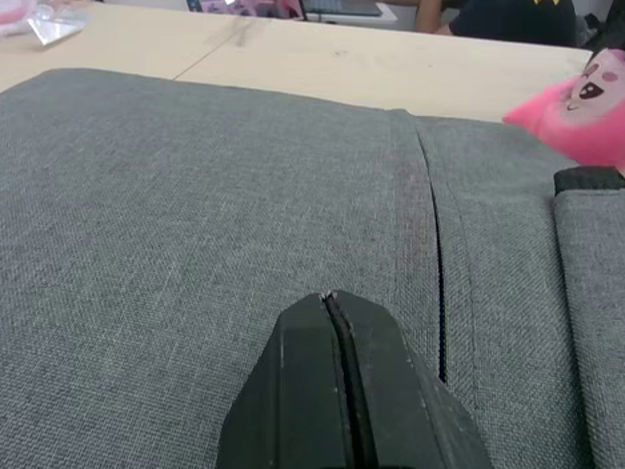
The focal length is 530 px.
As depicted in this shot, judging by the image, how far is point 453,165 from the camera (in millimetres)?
179

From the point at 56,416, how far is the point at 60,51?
45.7 centimetres

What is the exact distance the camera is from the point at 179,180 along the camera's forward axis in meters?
0.16

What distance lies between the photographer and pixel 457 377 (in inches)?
3.90

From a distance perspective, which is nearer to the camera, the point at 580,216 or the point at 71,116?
the point at 580,216

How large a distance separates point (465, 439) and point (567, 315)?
0.07 meters

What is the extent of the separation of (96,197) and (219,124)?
0.07 m

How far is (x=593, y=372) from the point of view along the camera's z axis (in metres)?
0.10

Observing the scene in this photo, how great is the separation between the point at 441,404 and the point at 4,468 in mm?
68

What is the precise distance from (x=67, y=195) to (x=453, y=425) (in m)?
0.13

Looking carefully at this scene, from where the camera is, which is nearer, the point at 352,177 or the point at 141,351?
the point at 141,351

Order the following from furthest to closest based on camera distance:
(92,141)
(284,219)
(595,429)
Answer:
1. (92,141)
2. (284,219)
3. (595,429)

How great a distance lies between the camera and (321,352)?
0.07m

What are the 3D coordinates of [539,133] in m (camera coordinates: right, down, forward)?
(0.108, -0.048, 0.259)

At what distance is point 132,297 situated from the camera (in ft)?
0.37

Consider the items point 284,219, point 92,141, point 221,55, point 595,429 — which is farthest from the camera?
point 221,55

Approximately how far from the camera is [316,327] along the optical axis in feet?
0.25

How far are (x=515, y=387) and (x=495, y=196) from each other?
7.5 cm

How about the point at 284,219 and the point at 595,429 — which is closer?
the point at 595,429

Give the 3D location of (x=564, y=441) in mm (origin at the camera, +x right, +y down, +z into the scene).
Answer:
(43, 35, 88)

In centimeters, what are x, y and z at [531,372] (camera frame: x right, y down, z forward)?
(4.2, 2.7, 10.1)

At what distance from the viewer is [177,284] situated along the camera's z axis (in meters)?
0.12

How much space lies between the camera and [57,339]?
0.331 ft
